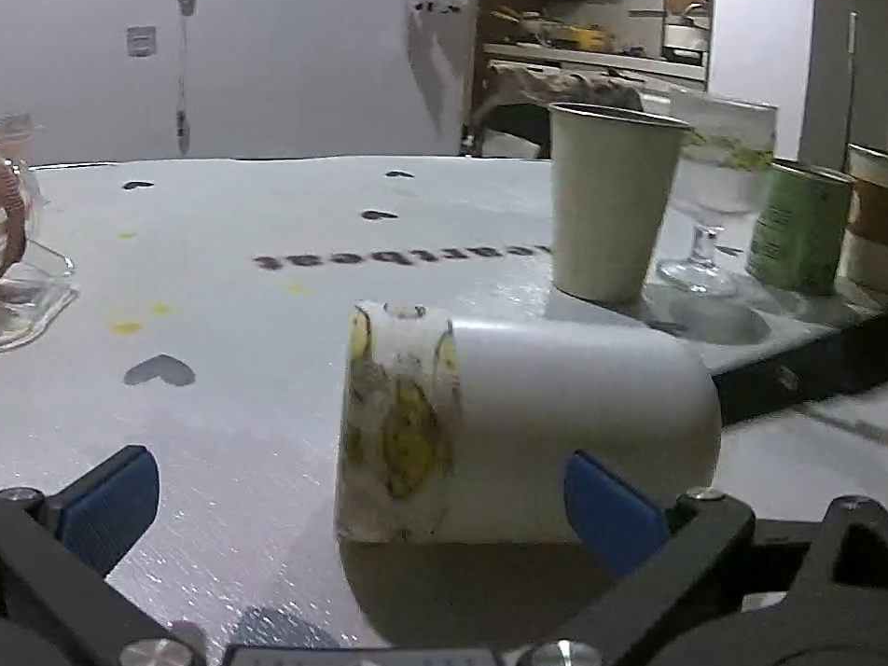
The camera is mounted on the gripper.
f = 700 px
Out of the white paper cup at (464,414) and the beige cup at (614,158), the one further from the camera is the beige cup.
